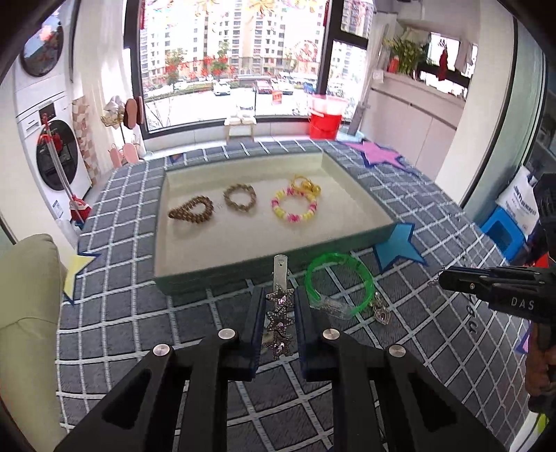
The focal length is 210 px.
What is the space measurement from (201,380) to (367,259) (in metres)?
0.239

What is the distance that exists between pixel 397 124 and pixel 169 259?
2.050 meters

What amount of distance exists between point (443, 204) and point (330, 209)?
0.299 m

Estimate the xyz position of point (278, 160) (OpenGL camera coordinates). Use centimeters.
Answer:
(-0.2, 13.6, -35.7)

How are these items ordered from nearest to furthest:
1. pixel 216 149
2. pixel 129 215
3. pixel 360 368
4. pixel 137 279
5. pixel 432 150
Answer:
pixel 360 368, pixel 137 279, pixel 129 215, pixel 216 149, pixel 432 150

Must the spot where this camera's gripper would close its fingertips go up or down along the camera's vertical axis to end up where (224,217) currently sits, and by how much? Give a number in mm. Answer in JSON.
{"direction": "up", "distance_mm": 62}

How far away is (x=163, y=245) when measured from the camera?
0.730 ft

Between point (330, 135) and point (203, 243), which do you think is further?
point (330, 135)

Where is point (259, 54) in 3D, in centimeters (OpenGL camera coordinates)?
(-18.7, 165.1, -139.3)

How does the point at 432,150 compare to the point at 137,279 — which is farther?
the point at 432,150

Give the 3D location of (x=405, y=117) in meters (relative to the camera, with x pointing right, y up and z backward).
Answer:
(1.088, 1.042, -1.410)

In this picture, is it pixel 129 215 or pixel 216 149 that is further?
pixel 216 149

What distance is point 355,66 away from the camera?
1.603 m

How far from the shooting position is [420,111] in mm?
1240

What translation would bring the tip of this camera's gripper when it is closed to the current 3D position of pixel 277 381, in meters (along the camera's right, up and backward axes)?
(-0.002, -0.085, -0.019)

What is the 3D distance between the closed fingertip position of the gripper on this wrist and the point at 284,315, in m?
0.019

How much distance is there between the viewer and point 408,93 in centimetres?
127.2

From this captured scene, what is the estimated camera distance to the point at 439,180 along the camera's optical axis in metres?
1.186

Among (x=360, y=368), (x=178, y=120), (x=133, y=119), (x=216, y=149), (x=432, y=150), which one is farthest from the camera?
(x=178, y=120)

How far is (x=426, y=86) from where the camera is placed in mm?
1071

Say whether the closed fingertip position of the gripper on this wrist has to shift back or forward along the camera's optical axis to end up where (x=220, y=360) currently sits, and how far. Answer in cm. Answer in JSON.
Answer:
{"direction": "back", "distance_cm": 6.8}

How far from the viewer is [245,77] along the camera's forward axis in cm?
153.8

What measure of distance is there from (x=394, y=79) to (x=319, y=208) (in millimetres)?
1997

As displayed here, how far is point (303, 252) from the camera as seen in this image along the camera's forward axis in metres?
0.214

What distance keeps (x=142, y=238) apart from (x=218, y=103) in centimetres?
192.8

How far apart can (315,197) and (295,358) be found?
220 millimetres

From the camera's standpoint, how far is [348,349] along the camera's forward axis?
0.067 meters
